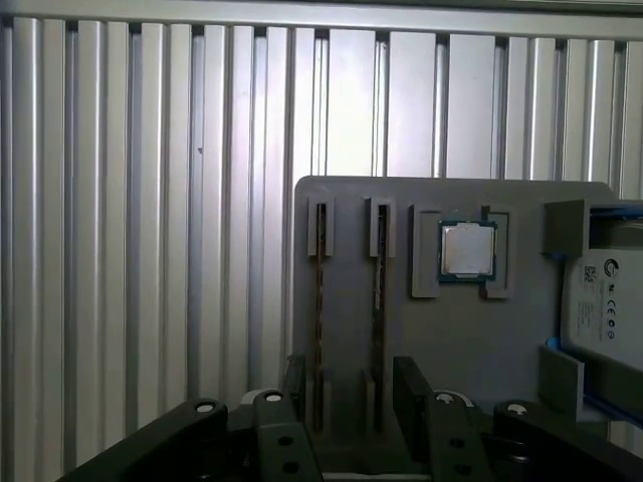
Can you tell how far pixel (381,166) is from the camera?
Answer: Roughly 25.6 cm.
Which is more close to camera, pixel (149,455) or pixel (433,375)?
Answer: Pixel (149,455).
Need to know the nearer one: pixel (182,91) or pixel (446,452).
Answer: Pixel (446,452).
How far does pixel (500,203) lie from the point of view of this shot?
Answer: Roughly 25.2 cm.
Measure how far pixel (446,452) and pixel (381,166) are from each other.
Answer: Roughly 19.8 cm.
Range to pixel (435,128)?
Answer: Roughly 25.7 cm.
